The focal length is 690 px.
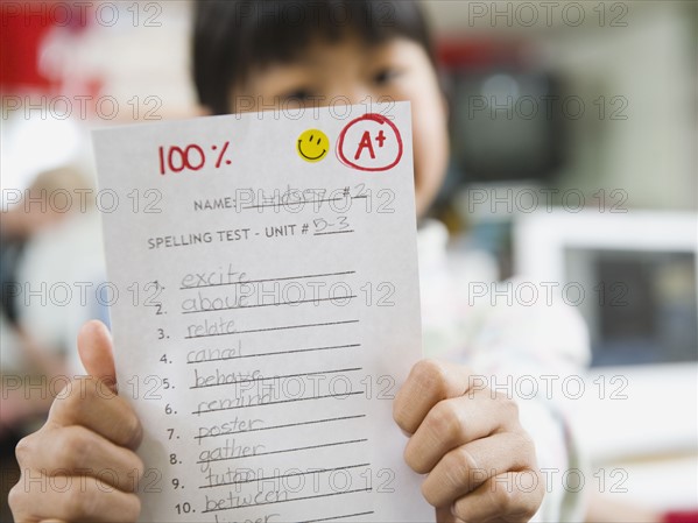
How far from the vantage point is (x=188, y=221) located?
314 mm

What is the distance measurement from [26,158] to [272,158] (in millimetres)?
1181

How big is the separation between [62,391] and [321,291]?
5.1 inches

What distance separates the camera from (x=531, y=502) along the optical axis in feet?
1.10

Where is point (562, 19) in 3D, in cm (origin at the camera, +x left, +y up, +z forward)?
(-74, 84, 239)

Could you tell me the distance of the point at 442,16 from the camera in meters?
2.32

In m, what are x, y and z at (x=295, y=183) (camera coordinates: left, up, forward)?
(0.02, 0.04, 0.32)

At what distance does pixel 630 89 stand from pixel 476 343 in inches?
87.3

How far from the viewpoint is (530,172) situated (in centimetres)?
260

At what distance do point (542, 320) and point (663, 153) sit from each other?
203 cm

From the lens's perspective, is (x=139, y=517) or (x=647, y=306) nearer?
(x=139, y=517)

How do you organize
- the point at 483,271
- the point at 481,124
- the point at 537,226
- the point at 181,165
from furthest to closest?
the point at 481,124 → the point at 483,271 → the point at 537,226 → the point at 181,165

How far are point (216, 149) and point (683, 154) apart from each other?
7.45ft

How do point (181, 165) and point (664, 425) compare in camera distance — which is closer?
point (181, 165)

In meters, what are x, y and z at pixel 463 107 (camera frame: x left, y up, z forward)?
(-0.42, 0.56, 2.52)

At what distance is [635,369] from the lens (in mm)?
1175

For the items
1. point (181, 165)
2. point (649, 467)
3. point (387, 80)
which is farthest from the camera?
point (649, 467)

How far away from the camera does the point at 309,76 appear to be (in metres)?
0.50

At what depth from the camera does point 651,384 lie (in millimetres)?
1124

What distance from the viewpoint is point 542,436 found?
0.43m

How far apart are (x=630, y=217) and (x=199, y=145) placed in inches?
42.6

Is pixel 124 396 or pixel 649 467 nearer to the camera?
pixel 124 396

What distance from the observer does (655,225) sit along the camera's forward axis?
1149mm
